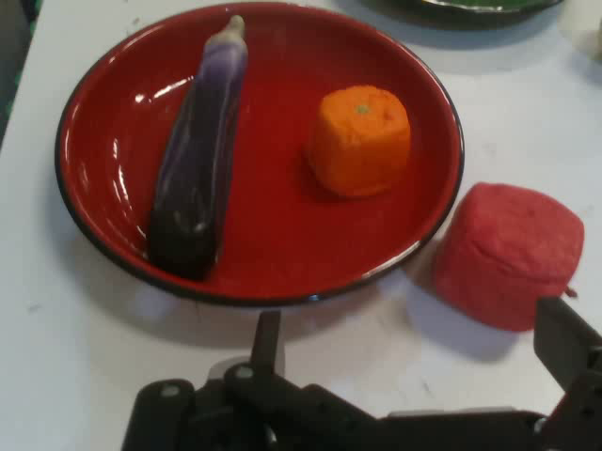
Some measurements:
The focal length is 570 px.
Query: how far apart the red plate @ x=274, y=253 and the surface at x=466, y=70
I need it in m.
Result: Estimated: 0.22 m.
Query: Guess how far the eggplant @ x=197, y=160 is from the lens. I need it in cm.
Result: It's roughly 33 cm from the lens.
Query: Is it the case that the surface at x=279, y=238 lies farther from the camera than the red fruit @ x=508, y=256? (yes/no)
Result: yes
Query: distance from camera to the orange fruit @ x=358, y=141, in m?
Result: Around 0.33 m.
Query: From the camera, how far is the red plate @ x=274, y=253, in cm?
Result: It's about 34 cm away.
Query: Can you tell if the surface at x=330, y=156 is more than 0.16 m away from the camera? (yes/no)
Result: yes
